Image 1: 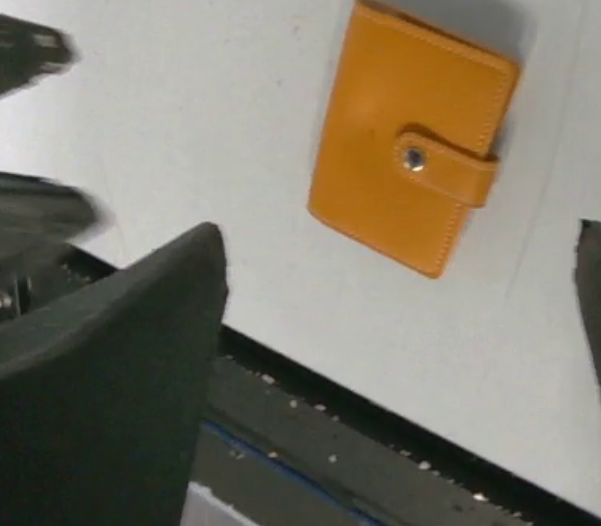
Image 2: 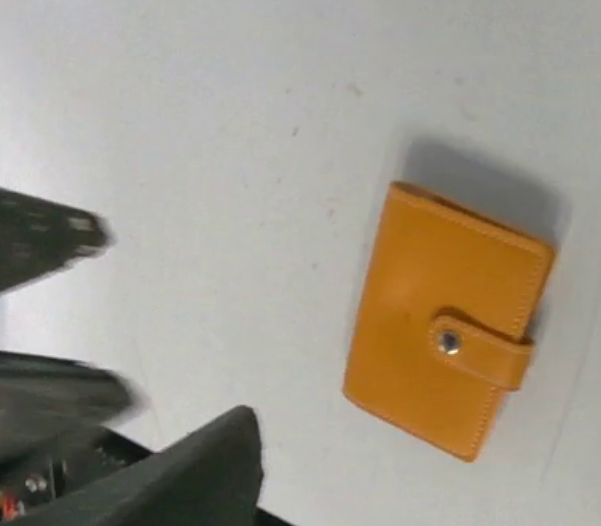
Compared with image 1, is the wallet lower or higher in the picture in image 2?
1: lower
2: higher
1
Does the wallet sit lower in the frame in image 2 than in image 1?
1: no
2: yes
2
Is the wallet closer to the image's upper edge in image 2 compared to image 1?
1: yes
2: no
2
